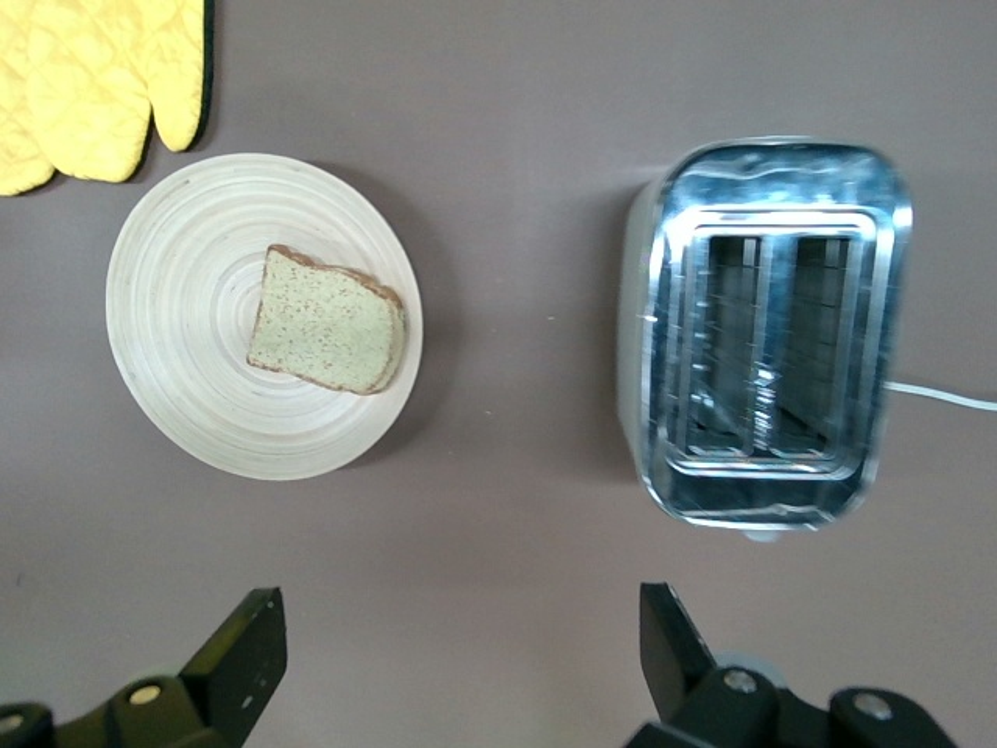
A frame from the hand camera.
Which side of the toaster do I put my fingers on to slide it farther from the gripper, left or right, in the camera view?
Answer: left
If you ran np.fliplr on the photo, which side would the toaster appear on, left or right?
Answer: left
